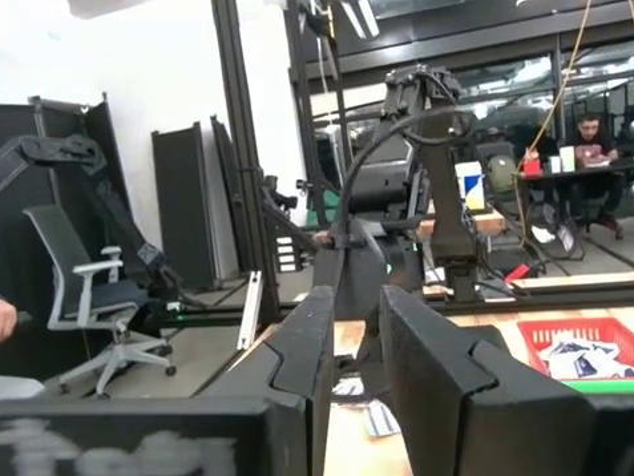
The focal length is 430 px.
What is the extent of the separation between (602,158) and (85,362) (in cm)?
441.2

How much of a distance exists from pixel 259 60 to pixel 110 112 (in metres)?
1.37

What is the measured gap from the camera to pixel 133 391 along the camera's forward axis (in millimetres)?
2495

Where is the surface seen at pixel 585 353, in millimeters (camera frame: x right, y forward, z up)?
(279, 443, -119)

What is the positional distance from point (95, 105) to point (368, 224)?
3.86m

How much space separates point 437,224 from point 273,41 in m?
3.61

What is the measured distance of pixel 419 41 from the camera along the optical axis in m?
4.29

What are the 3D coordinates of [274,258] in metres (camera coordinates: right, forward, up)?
(-0.081, 0.833, -0.039)

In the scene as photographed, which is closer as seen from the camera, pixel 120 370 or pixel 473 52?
pixel 120 370

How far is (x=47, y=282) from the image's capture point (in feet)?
8.64

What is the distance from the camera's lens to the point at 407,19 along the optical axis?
4.29 metres

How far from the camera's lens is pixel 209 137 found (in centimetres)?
387.9

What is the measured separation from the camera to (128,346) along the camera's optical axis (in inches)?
106.87

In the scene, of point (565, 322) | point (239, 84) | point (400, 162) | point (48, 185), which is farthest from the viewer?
point (48, 185)

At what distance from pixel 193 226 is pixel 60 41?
1813 mm

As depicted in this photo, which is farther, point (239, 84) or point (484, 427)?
point (239, 84)

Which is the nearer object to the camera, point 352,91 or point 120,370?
point 120,370

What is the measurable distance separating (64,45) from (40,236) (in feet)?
6.58

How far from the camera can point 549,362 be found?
0.46 m

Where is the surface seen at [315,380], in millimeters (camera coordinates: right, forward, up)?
(0, 65, -21)

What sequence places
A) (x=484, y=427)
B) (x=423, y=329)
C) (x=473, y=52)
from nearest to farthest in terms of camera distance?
(x=484, y=427) < (x=423, y=329) < (x=473, y=52)

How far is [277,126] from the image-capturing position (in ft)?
12.71

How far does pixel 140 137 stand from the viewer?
380.0cm
